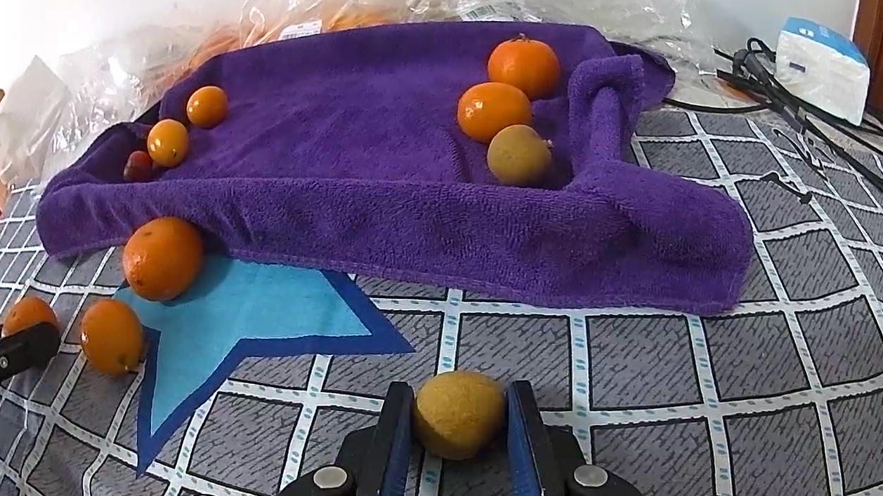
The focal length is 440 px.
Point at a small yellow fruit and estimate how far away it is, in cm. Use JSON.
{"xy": [459, 407], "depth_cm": 10.7}
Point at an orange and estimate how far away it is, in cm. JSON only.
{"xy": [163, 255], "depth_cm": 15.5}
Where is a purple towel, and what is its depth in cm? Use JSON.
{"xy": [338, 161], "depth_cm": 21.2}
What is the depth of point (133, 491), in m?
0.11
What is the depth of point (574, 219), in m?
0.13
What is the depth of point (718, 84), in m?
0.26
